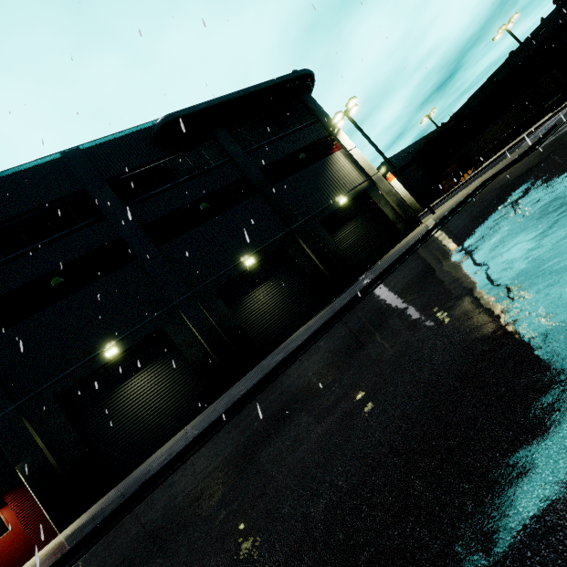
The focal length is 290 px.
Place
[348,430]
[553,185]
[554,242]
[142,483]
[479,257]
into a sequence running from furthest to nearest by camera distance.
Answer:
1. [142,483]
2. [553,185]
3. [479,257]
4. [554,242]
5. [348,430]

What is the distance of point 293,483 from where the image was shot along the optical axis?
2955 millimetres

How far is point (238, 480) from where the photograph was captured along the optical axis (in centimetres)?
402

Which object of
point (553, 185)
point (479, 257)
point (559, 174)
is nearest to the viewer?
point (479, 257)

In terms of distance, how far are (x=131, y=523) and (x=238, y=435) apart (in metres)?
2.86

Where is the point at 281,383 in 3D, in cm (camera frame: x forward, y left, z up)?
(775, 5, -267)

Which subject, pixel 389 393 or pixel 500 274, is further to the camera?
pixel 500 274

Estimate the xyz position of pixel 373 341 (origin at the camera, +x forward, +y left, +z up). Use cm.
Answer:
(532, -164, -105)

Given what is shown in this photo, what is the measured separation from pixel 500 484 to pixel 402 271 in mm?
9207

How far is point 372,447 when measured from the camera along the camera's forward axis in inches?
101

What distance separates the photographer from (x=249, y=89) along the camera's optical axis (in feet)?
62.1

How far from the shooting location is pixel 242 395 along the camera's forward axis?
882 centimetres

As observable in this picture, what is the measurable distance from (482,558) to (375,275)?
37.1ft

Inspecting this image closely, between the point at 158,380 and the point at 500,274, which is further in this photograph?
the point at 158,380

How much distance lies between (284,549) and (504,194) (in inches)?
438

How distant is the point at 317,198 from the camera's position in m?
19.3

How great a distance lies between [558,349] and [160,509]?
21.8 ft

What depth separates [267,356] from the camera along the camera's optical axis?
47.8 feet

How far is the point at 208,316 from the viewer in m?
14.6

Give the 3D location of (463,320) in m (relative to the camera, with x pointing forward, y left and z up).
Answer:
(3.50, -2.14, -0.45)

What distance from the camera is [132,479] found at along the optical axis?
9.60 metres

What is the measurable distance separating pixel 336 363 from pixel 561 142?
11890mm

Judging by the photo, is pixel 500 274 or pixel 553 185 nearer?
pixel 500 274
